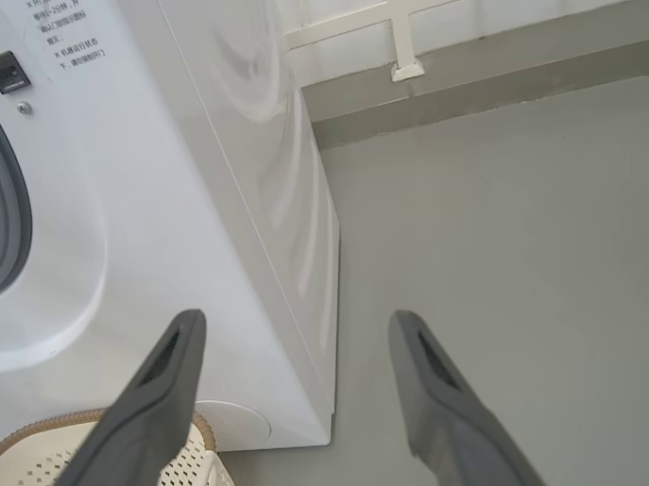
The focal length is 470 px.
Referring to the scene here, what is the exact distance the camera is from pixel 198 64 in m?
0.304

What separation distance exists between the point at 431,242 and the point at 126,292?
486 mm

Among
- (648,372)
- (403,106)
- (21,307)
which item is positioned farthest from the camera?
(403,106)

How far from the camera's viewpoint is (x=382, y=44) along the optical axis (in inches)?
41.91

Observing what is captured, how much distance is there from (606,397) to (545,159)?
430mm

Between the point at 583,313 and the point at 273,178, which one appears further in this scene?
the point at 583,313

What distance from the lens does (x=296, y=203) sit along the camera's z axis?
1.648 feet

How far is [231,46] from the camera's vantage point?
37.7 centimetres

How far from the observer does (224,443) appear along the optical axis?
498 mm

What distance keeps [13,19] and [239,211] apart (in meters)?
0.175

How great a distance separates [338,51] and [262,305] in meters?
0.872

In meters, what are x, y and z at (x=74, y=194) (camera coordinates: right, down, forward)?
(-0.177, -0.034, 0.312)

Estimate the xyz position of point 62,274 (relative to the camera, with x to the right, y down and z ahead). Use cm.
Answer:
(-21.6, 2.6, 36.2)

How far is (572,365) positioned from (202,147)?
0.446m

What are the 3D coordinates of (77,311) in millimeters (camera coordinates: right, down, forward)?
(-215, 61, 383)

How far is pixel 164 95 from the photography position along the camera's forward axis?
0.257 metres

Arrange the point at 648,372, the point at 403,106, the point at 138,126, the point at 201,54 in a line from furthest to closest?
the point at 403,106, the point at 648,372, the point at 201,54, the point at 138,126

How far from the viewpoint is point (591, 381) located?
1.612 feet

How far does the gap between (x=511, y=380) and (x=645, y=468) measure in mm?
132

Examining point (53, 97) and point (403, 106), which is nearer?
point (53, 97)

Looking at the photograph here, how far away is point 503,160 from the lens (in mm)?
820

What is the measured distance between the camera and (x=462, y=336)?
574mm

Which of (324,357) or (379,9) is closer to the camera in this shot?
(324,357)
